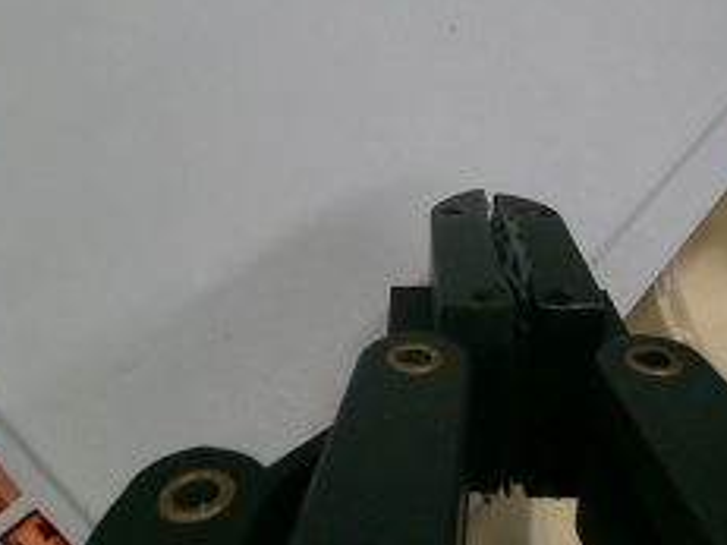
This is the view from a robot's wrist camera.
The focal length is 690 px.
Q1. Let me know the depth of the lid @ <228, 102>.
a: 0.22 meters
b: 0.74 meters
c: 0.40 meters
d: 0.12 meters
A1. d: 0.12 meters

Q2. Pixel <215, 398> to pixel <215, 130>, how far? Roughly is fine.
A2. 0.05 meters

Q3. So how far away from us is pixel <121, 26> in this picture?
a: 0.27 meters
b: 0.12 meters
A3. b: 0.12 meters

